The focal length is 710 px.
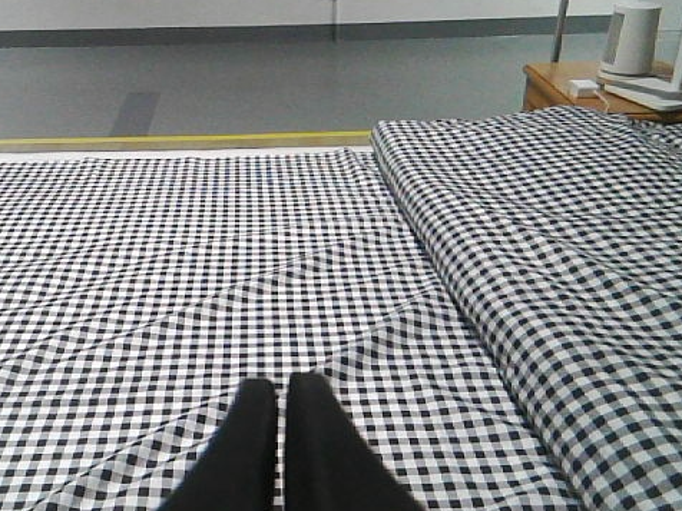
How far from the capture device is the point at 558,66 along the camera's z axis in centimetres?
206.5

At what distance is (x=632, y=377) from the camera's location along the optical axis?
70.1 centimetres

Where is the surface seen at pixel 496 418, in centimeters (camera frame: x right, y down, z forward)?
(16.3, 17.3, 77.3)

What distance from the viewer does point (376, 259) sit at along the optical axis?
1.067 meters

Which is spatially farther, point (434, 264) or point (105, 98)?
point (105, 98)

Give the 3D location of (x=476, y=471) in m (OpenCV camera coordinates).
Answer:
(0.130, 0.210, 0.707)

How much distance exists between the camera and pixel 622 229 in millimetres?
993

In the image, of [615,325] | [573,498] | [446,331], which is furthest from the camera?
[446,331]

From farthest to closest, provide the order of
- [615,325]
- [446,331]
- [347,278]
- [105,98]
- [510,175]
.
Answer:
[105,98] → [510,175] → [347,278] → [446,331] → [615,325]

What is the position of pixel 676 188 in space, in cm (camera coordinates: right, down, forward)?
(49.2, -10.0, 109.8)

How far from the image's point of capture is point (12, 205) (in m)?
1.217

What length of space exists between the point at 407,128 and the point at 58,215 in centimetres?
66.6

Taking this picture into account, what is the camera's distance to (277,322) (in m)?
0.921

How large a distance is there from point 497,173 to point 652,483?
66.1cm

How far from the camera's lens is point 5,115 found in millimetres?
3369

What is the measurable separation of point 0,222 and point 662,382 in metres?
1.001

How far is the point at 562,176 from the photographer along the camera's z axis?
1152 mm

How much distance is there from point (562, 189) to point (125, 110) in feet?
9.012

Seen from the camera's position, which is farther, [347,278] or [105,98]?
[105,98]

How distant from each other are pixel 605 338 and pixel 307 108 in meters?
2.839

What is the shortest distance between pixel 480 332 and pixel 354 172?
58.2 cm

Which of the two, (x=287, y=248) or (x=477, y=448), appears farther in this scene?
(x=287, y=248)

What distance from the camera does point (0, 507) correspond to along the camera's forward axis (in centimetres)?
64.2
